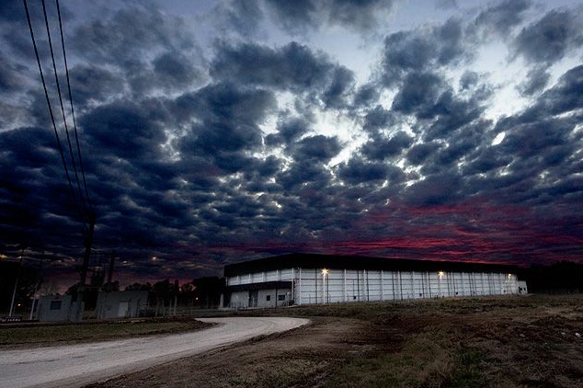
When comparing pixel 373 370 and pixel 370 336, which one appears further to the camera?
pixel 370 336

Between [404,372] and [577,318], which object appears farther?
[577,318]

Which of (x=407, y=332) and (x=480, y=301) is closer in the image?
(x=407, y=332)

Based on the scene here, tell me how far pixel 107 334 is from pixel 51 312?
32404mm

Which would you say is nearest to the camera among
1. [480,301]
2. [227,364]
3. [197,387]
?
[197,387]

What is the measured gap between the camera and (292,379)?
48.9ft

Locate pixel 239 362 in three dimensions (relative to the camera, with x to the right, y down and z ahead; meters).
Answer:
(-2.24, 7.43, 17.72)

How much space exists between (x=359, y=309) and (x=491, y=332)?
29609mm

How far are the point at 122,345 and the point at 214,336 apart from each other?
6.41m

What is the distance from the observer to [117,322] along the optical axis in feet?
159

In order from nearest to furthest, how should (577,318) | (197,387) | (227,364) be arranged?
(197,387) → (227,364) → (577,318)

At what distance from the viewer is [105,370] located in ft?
56.5

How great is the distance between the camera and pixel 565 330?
23580 millimetres

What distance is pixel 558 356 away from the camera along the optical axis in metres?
17.8

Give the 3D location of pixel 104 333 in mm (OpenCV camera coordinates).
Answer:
(-15112, 11365, 33330)

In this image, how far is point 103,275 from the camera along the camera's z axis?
71191 mm

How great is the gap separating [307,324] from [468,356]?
21.2 m

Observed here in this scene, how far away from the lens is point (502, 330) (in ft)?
76.1

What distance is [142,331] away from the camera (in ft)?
114

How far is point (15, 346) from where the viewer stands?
2543 centimetres

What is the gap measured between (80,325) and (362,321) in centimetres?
2987

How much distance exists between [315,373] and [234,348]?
25.7 feet

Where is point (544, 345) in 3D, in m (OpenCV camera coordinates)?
(12.77, 7.65, 19.54)
